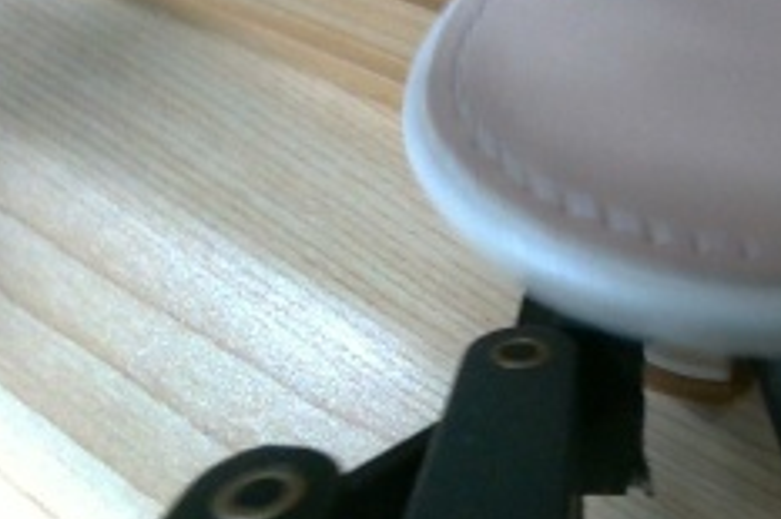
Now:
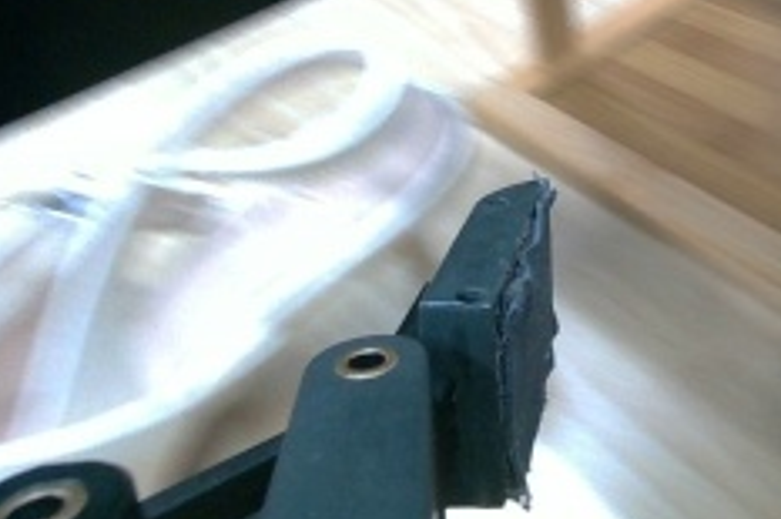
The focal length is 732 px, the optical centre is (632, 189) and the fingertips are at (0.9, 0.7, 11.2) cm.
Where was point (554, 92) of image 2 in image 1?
out of view
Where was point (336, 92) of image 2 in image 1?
out of view
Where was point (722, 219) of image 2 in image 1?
out of view
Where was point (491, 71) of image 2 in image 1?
out of view
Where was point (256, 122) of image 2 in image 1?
out of view
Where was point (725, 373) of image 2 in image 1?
[263, 186]
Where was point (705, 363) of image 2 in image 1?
[233, 177]
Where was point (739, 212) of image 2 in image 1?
out of view
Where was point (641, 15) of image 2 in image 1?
out of view
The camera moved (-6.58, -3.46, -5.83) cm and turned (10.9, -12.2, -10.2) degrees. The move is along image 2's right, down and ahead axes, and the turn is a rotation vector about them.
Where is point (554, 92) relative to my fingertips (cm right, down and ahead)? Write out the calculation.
Same point in image 1: out of view, so can't triangulate
Depth ≈ 29.6 cm
Right of the camera = (x − centre x) × depth / focal length = (554 − 632) × 29.6 / 732 = -3.2 cm
Down from the camera = (y − centre y) × depth / focal length = (92 − 189) × 29.6 / 732 = -3.9 cm
From the fingertips = (right, down, depth) − fingertips = (-3.2, -3.9, 29.6) − (0.9, 0.7, 11.2) = (-4.1, -4.6, 18.4) cm
Is that point where the fingertips would close? no
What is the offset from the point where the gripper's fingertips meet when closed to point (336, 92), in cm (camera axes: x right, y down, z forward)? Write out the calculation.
Same point in image 1: out of view, so can't triangulate
Depth ≈ 32.5 cm
Right of the camera = (x − centre x) × depth / focal length = (336 − 632) × 32.5 / 732 = -13.1 cm
Down from the camera = (y − centre y) × depth / focal length = (92 − 189) × 32.5 / 732 = -4.3 cm
From the fingertips = (right, down, depth) − fingertips = (-13.1, -4.3, 32.5) − (0.9, 0.7, 11.2) = (-14.0, -5.0, 21.3) cm
Is that point where the fingertips would close? no
